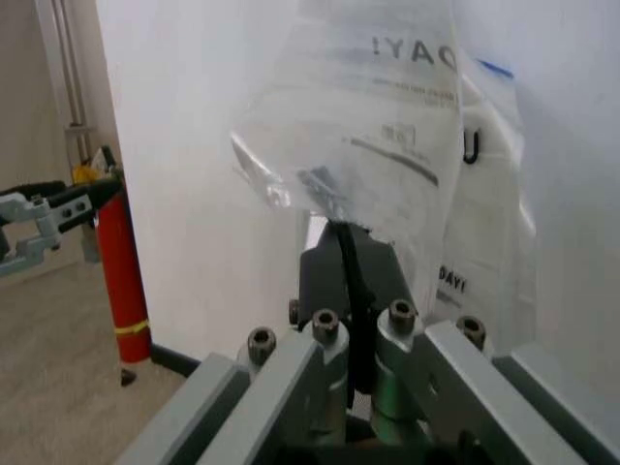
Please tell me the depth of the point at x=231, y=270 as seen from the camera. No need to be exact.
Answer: about 73 cm
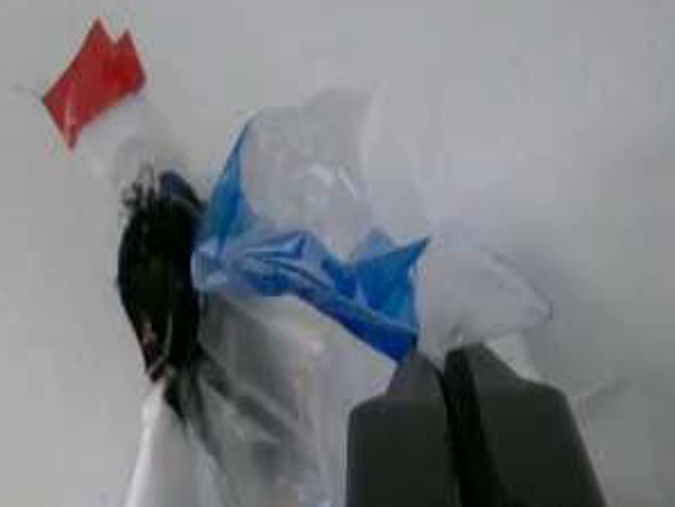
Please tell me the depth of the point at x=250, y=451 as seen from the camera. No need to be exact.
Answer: about 37 cm
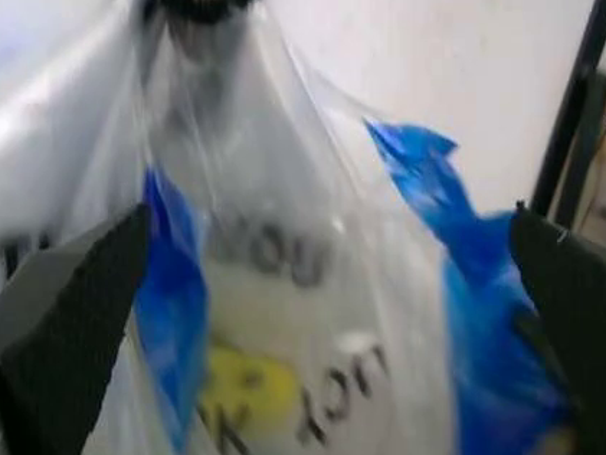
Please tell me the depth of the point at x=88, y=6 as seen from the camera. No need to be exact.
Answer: about 28 cm
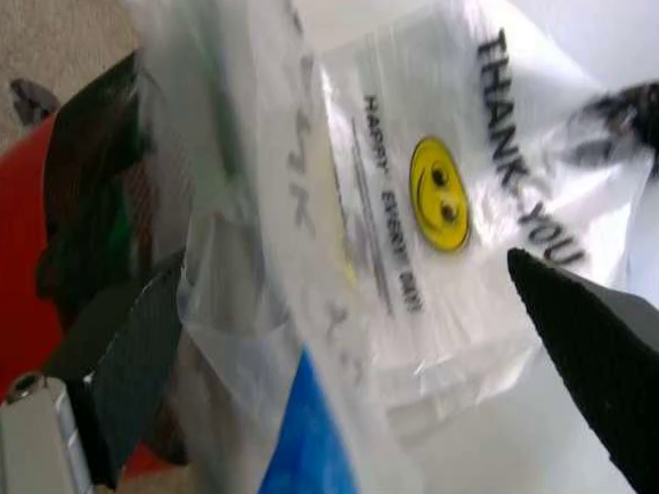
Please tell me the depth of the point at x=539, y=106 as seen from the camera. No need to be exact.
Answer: about 42 cm
